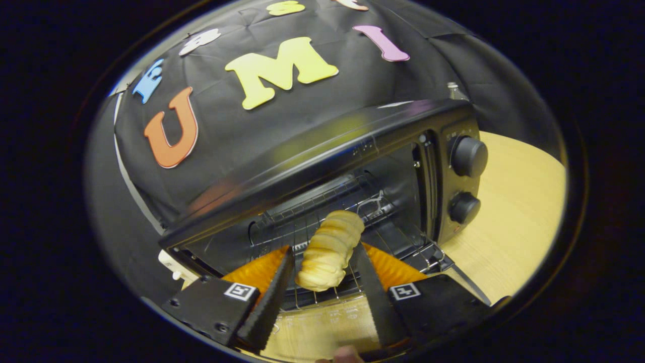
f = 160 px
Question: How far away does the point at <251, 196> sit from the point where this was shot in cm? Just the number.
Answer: 7.9

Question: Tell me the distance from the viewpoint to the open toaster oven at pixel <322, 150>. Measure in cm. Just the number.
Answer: 8.0

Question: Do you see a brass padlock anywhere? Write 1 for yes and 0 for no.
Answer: 0

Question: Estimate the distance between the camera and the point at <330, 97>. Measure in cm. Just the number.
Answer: 44.6

